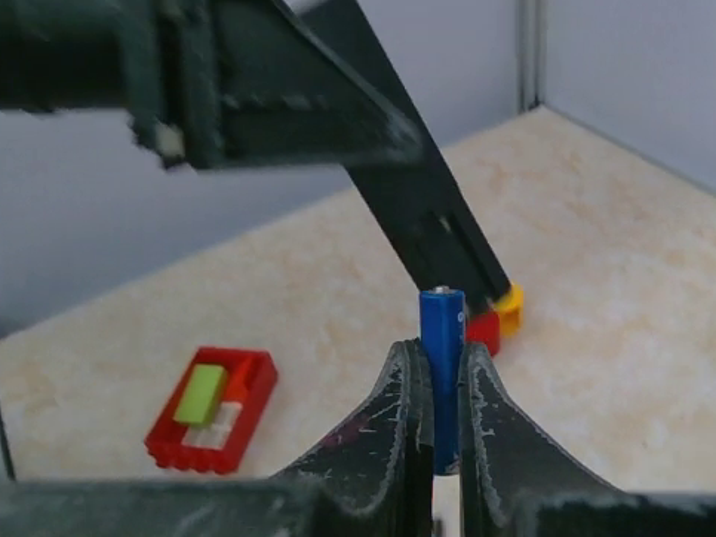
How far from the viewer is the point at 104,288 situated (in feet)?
2.52

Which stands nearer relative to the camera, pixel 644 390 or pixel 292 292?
pixel 644 390

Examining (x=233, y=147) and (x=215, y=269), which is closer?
(x=233, y=147)

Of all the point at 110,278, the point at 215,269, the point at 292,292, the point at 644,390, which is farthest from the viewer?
the point at 110,278

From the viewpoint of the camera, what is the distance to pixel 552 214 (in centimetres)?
68.5

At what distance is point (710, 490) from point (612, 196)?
0.36m

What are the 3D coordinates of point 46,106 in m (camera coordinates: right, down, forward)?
(-0.105, -0.056, 0.239)

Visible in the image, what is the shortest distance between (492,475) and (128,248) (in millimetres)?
733

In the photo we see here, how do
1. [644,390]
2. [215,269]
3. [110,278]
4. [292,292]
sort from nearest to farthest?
[644,390] < [292,292] < [215,269] < [110,278]

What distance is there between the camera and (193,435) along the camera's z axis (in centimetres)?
53.6

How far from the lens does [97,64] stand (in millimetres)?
228

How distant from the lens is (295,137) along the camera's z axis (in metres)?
0.25

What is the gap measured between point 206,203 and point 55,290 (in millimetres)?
180

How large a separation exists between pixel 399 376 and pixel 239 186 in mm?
686

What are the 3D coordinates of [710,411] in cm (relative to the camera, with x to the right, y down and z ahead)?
(27.6, 11.3, 46.5)

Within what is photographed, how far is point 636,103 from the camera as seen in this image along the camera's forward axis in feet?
2.45

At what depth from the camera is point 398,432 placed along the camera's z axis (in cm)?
9.3

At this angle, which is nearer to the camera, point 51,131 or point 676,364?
point 676,364

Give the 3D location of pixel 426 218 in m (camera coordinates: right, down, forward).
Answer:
(0.030, -0.021, 0.277)

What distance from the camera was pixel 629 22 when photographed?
0.71 meters

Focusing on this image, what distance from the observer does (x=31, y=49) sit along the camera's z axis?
0.22 m

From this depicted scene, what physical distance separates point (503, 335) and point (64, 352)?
16.02 inches

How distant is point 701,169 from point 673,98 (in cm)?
8.9
